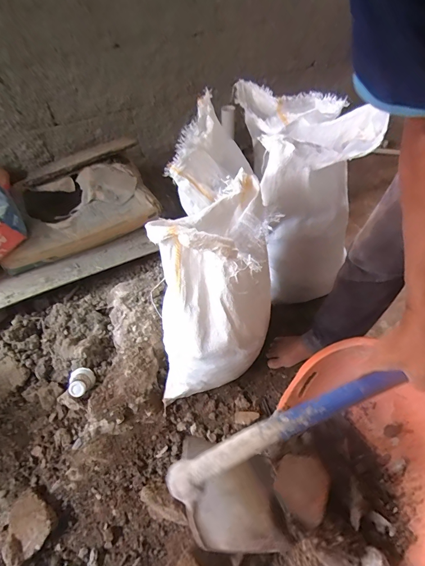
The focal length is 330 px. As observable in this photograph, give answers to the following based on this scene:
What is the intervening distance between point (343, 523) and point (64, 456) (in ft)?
2.13

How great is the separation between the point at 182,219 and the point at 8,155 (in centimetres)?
87.7

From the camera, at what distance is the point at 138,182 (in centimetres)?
116.9

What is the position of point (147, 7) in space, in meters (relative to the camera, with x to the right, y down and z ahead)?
(-0.204, -0.861, 1.016)

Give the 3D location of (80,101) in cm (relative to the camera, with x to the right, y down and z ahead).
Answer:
(-46.6, -63.8, 114.9)

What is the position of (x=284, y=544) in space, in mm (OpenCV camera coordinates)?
(128, 463, 578)

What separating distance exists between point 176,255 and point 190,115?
0.96 meters

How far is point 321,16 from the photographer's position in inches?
49.11

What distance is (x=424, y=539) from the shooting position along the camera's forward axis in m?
0.65

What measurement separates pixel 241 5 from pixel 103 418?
4.353ft

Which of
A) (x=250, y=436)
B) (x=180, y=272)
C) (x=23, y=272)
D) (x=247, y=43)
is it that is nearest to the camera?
(x=250, y=436)

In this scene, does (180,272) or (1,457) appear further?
(1,457)

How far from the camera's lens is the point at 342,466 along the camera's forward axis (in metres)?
0.76

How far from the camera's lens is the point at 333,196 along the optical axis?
86.7cm

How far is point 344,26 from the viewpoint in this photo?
50.92 inches

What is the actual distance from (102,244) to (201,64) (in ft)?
2.50

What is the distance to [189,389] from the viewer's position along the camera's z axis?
84.7 centimetres

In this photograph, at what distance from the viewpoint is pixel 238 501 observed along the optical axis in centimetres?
60.2

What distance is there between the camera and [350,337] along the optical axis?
0.83m

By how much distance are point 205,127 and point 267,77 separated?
624 mm

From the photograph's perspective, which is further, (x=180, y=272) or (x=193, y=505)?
(x=180, y=272)

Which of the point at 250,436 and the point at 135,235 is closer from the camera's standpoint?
the point at 250,436

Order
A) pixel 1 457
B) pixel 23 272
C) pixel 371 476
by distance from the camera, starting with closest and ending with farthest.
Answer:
1. pixel 371 476
2. pixel 1 457
3. pixel 23 272
